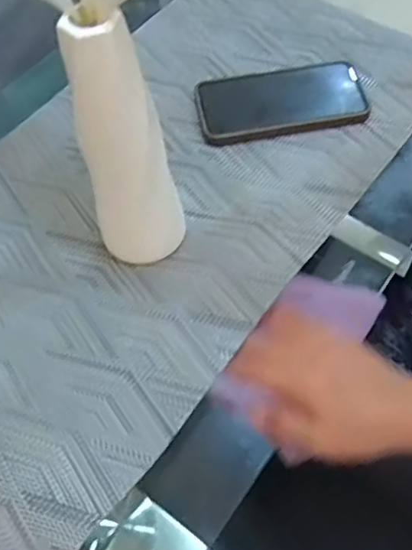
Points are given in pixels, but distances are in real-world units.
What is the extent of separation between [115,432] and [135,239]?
0.149 meters

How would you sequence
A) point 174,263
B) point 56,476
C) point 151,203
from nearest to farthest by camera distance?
point 56,476 → point 151,203 → point 174,263

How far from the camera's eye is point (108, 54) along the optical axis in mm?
350

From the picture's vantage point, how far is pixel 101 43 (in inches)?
13.59

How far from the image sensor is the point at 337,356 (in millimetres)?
427

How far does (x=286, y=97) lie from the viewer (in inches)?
23.10

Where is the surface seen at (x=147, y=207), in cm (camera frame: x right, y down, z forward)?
(-4.4, -5.1, 44.5)

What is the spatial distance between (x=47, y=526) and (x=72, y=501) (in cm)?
2.0

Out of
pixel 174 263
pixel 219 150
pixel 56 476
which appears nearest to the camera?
pixel 56 476

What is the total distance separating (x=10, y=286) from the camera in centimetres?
49.5

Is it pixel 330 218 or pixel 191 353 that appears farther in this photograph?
pixel 330 218

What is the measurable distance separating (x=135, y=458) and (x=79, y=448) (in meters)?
0.039

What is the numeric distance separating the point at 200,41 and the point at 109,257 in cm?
28.8

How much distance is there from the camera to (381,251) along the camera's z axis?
876 mm

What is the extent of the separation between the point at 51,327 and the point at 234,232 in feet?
0.553

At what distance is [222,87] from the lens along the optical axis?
58.4 centimetres

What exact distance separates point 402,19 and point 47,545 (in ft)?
5.276

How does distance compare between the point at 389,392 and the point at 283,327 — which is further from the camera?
the point at 283,327

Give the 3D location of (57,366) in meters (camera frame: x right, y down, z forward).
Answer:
(-0.111, 0.069, 0.451)

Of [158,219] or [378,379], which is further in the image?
[158,219]

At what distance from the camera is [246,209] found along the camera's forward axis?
521mm

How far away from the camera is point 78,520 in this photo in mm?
379

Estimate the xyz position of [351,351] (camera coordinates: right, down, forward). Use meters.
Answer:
(0.108, 0.057, 0.429)
